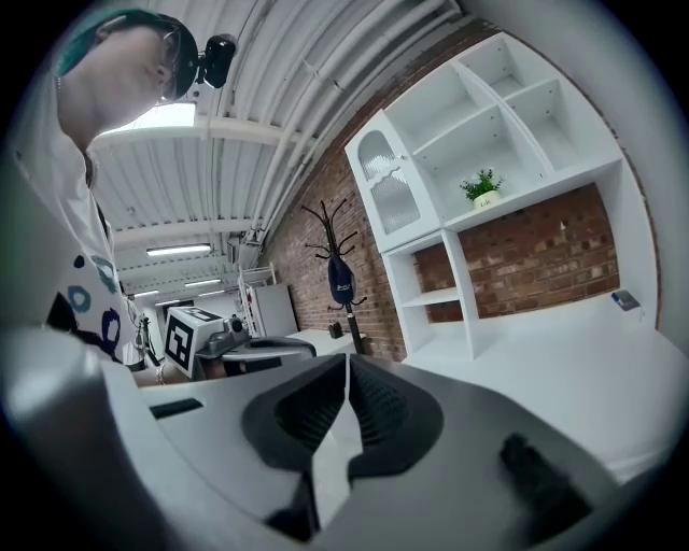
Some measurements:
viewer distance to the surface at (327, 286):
1.732 m
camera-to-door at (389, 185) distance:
0.649 m
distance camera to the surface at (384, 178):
0.653 m
